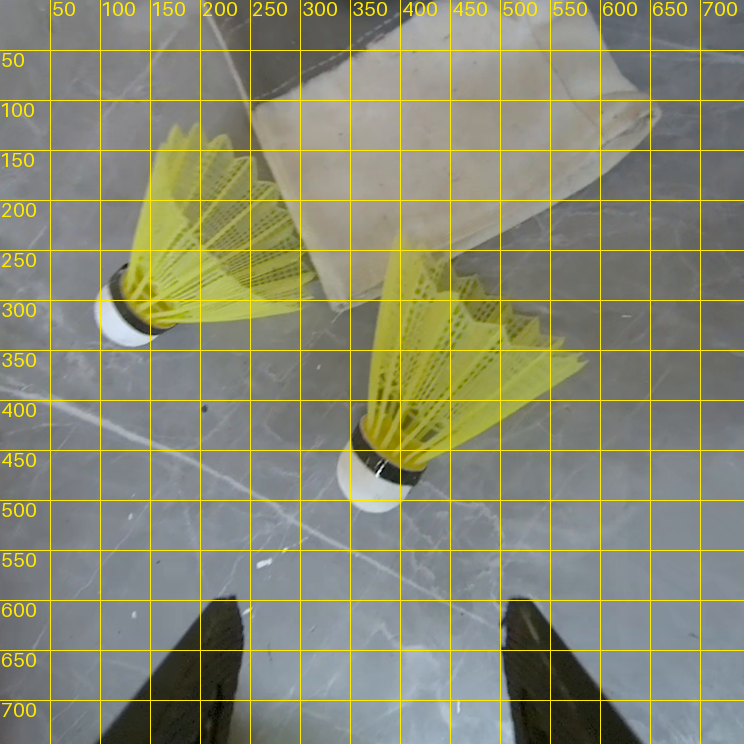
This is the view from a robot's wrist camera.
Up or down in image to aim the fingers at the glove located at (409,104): up
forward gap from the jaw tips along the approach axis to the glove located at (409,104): 14 cm
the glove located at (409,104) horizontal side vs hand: right
